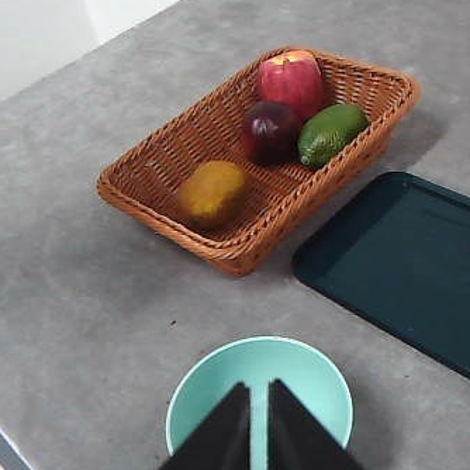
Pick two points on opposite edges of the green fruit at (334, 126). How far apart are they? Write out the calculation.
Actual size ~ 7.6 cm
Edge pixels: (300, 158), (358, 105)
Apparent size = sqrt((358 - 300)**2 + (158 - 105)**2) = 79 px
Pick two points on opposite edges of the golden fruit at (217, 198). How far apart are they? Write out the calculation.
Actual size ~ 5.7 cm
Edge pixels: (192, 172), (235, 216)
Apparent size = sqrt((235 - 192)**2 + (216 - 172)**2) = 62 px
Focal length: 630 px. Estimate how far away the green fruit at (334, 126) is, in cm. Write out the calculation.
Distance = focal length * actual size / apparent size = 630 * 7.6 / 79 = 60.6 cm
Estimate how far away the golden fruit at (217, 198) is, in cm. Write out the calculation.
Distance = focal length * actual size / apparent size = 630 * 5.7 / 62 = 57.9 cm
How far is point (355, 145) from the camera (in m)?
0.566
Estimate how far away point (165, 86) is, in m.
0.807
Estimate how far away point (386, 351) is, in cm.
48.3
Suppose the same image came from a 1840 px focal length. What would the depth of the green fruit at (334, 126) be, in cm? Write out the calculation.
Distance = focal length * actual size / apparent size = 1840 * 7.6 / 79 = 177.0 cm
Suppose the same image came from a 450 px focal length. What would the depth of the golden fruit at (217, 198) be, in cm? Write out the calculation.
Distance = focal length * actual size / apparent size = 450 * 5.7 / 62 = 41.4 cm
